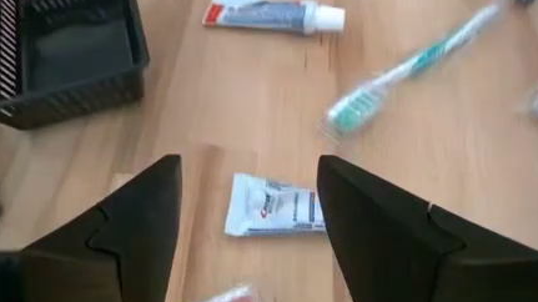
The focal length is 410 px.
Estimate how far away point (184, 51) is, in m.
0.298
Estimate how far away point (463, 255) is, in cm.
5.7
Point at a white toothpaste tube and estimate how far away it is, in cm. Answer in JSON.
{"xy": [239, 9], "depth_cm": 30.3}
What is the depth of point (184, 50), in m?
0.299
